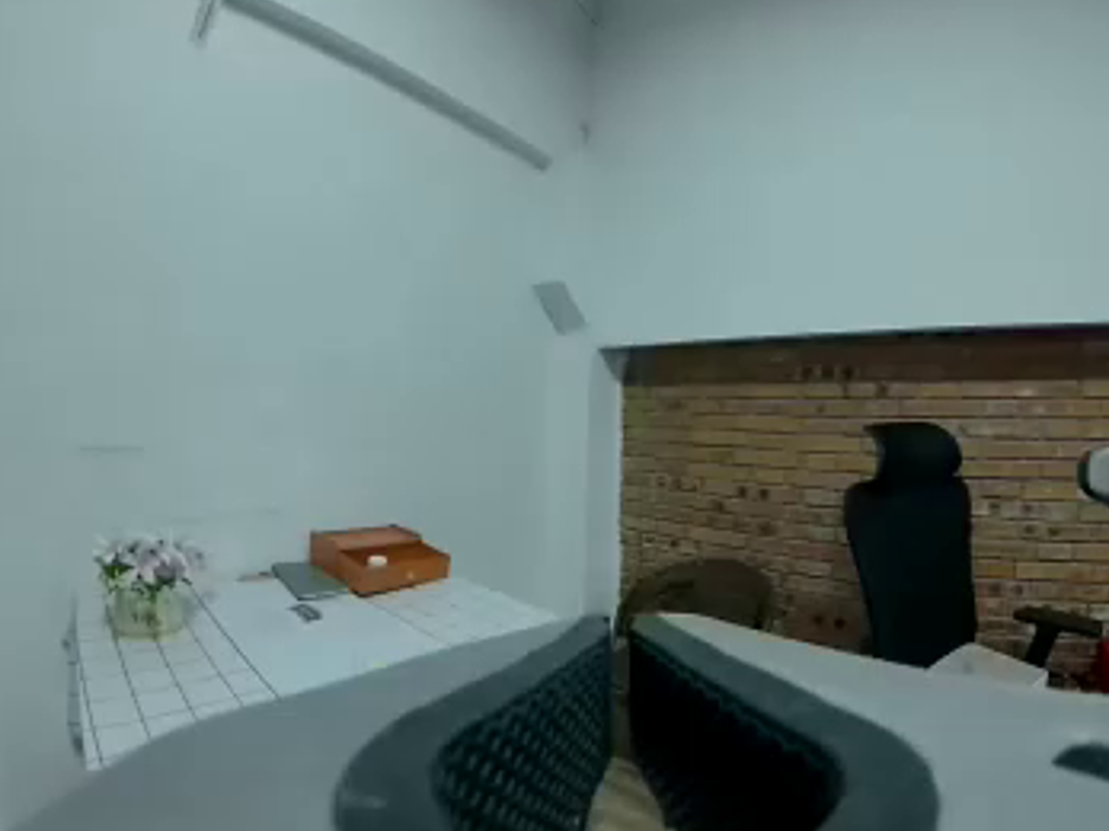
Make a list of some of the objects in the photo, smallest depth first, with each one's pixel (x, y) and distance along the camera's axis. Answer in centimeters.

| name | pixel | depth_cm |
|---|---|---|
| gray flat object | [308, 583] | 93.4 |
| black office chair | [909, 525] | 111.1 |
| brown round-back chair | [736, 592] | 151.4 |

